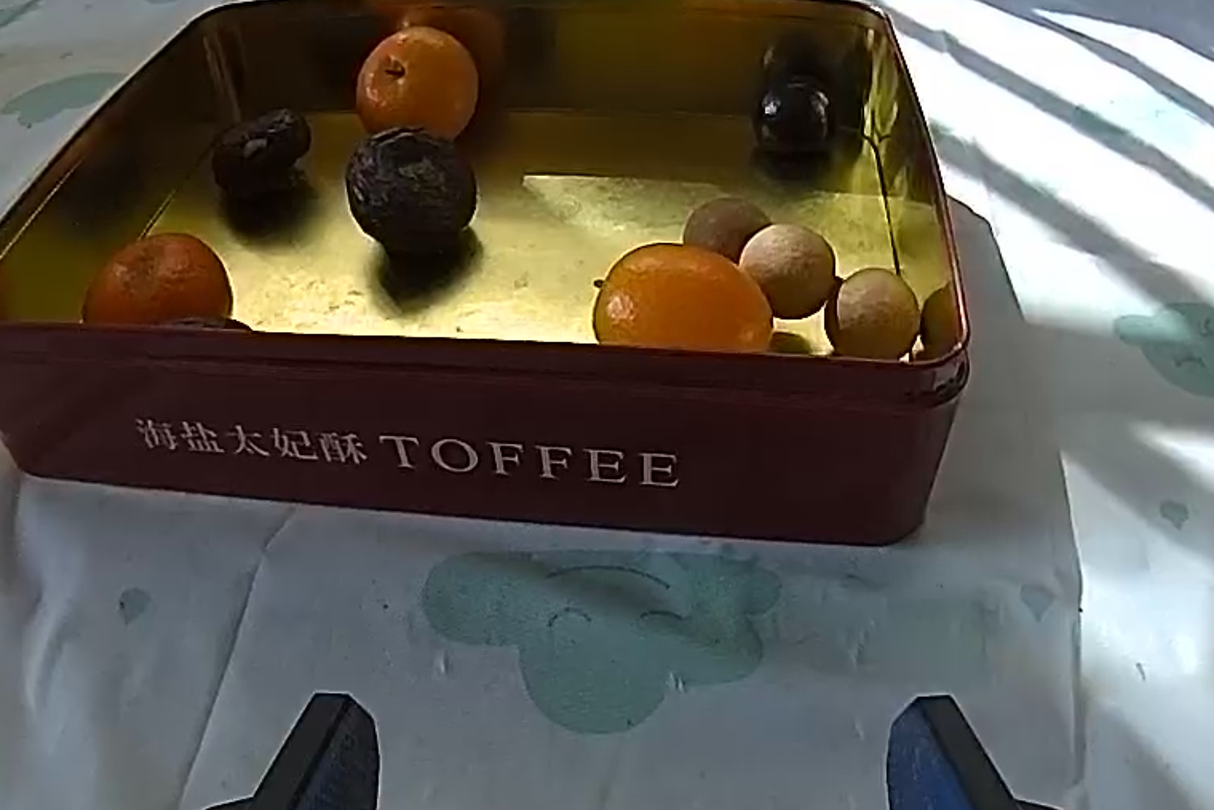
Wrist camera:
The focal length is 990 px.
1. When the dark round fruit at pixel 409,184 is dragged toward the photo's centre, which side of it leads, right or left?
Right.
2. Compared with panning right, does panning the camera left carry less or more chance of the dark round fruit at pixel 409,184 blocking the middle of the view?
More.
